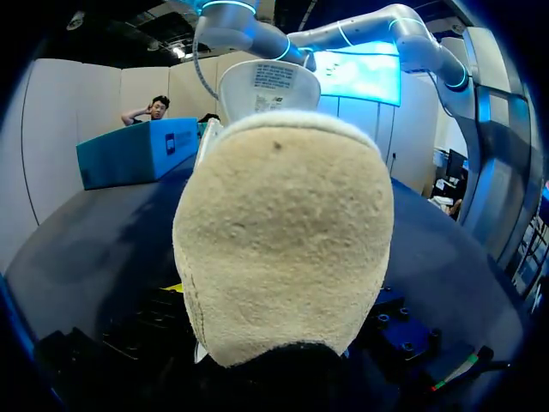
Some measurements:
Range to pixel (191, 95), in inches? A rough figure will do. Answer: Approx. 79 in
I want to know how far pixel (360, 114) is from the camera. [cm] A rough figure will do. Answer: Approx. 180 cm
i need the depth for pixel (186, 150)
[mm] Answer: Approx. 532 mm
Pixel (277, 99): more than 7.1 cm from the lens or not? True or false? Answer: True
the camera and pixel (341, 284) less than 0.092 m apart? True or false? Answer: True
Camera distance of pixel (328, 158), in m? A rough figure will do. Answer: Approx. 0.04 m
